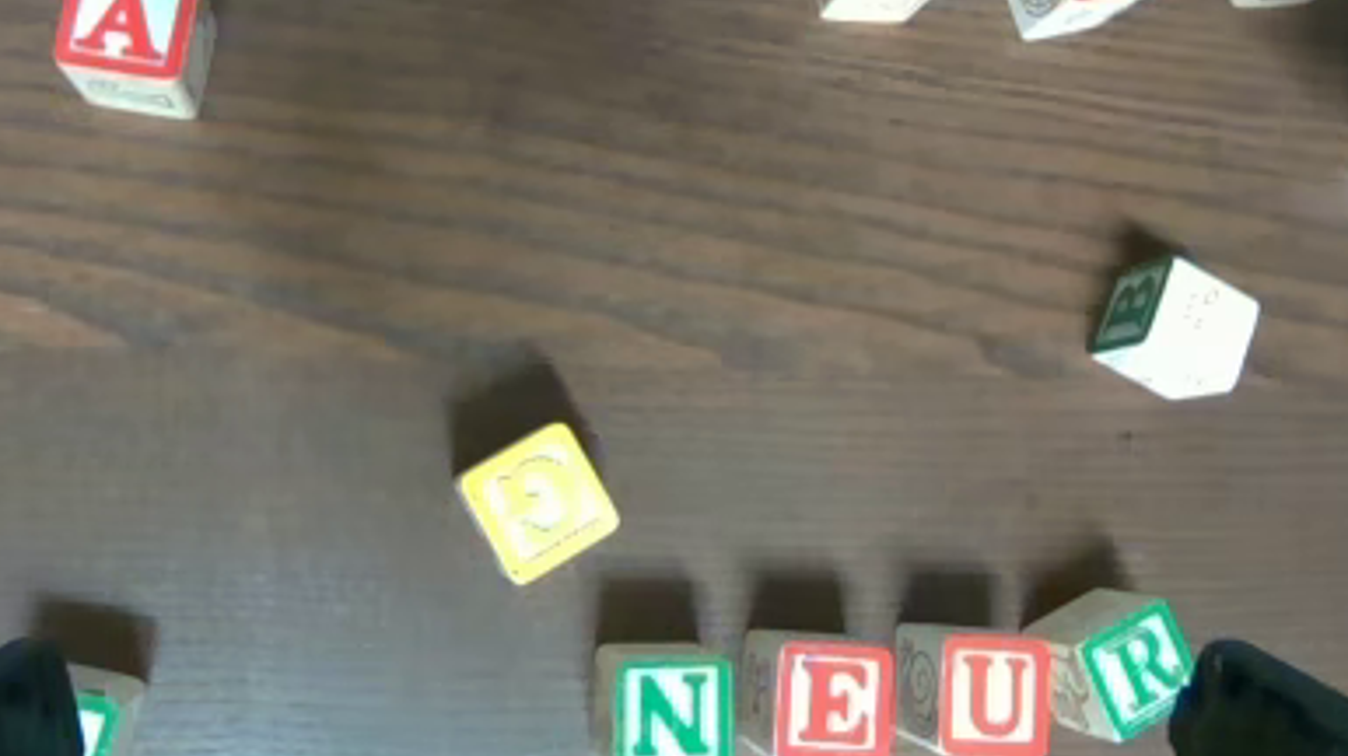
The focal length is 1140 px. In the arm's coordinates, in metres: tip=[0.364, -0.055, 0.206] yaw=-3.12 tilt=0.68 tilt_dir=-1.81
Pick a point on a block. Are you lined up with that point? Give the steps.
Block: pixel (533, 495)
Going straight down, the gripper lands at: (441, 585)
Gap right in the picture ≈ 0.019 m
Gap up in the picture ≈ 0.023 m
Picture right, in the arm's axes = (cos(yaw), sin(yaw)) = (cos(-3.12), sin(-3.12)) = (-1.000, -0.022)
Picture up, in the arm's axes = (-sin(yaw), cos(yaw)) = (0.022, -1.000)
Move = gap right × picture right + gap up × picture up = 0.019 × (-1.000, -0.022) + 0.023 × (0.022, -1.000) = (-0.018, -0.023) m
Goal = tip + move = (0.364, -0.055) + (-0.018, -0.023) = (0.346, -0.078) m
Distance to move = √((-0.018)² + (-0.023)²) = 0.029 m
Lined up (within 0.02 m)? 0.029 ≥ 0.02, so no
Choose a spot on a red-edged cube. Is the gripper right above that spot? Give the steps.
Red-edged cube: pixel (814, 712)
Going straight down, the gripper lands at: (441, 585)
Gap right in the picture ≈ 0.090 m
Gap up in the picture ≈ -0.030 m
Picture right, in the arm's axes = (cos(yaw), sin(yaw)) = (cos(-3.12), sin(-3.12)) = (-1.000, -0.022)
Picture up, in the arm's axes = (-sin(yaw), cos(yaw)) = (0.022, -1.000)
Move = gap right × picture right + gap up × picture up = 0.090 × (-1.000, -0.022) + (-0.030) × (0.022, -1.000) = (-0.091, 0.028) m
Goal = tip + move = (0.364, -0.055) + (-0.091, 0.028) = (0.273, -0.027) m
Distance to move = √((-0.091)² + 0.028²) = 0.095 m
Lined up (within 0.02 m)? 0.095 ≥ 0.02, so no
